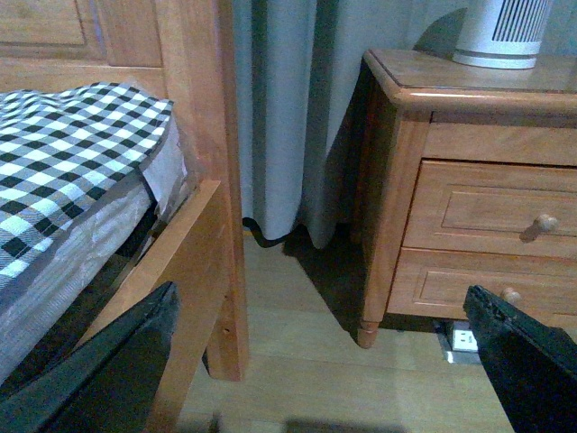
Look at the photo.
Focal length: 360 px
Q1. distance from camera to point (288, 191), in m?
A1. The camera is 0.879 meters from point (288, 191).

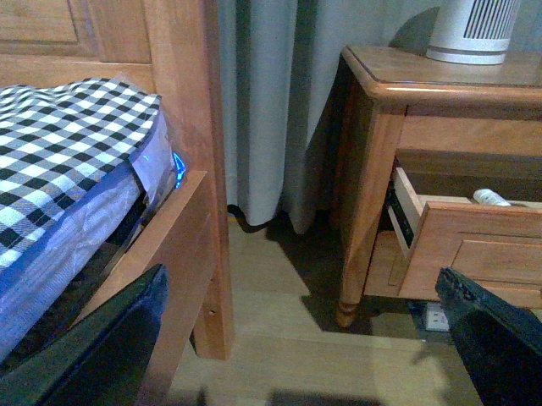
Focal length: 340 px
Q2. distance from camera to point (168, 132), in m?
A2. The camera is 0.393 meters from point (168, 132).

